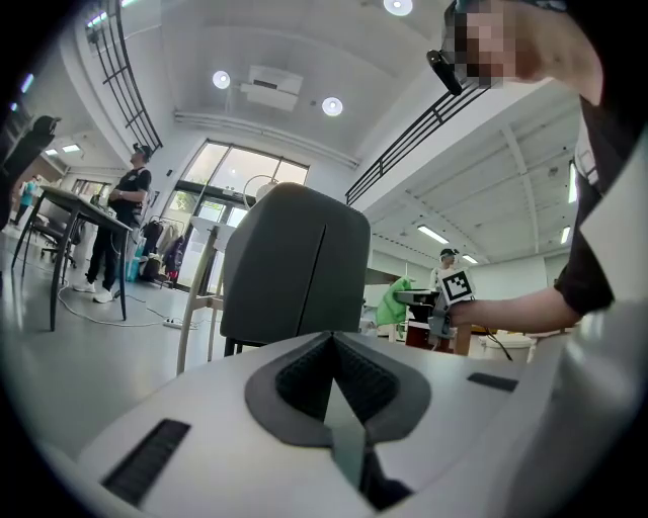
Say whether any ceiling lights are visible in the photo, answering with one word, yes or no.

Yes

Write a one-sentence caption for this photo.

A wide-angle view from a gripper shows a bright, high-ceilinged indoor space with people, furniture and tall windows.

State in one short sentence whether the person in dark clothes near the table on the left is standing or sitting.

The person near the table on the left is standing.

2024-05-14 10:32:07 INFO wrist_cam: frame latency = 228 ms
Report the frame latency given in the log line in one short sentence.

The frame latency is 228 ms.

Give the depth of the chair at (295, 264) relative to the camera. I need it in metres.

0.37 metres.

